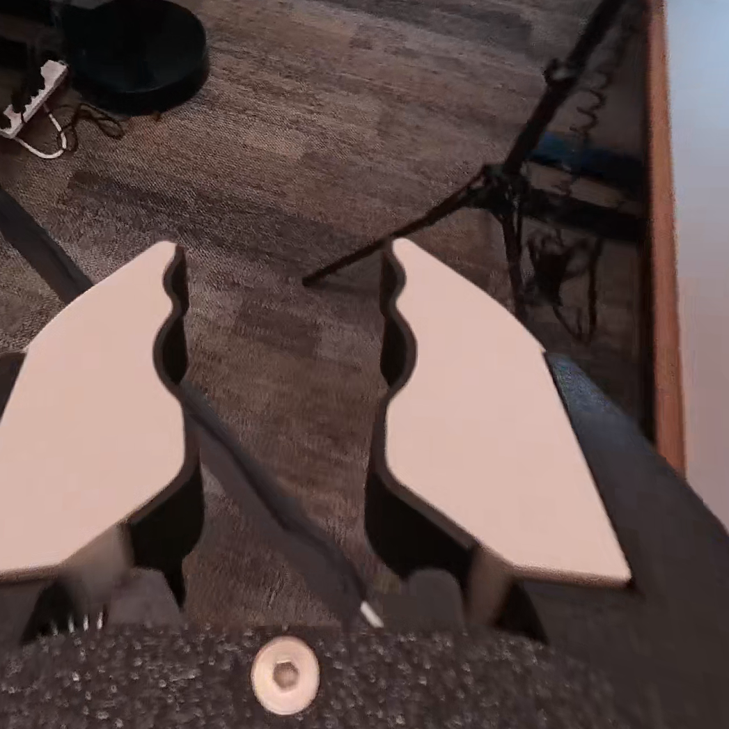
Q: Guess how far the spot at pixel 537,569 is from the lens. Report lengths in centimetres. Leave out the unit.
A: 6.9
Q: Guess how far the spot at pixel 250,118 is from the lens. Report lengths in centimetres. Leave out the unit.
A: 135.5
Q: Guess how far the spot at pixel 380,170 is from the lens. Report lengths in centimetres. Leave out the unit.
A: 136.4
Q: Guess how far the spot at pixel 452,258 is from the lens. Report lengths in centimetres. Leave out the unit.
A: 130.7
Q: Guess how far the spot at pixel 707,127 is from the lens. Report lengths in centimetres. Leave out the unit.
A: 54.9
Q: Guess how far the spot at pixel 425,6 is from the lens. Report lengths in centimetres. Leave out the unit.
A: 163.1
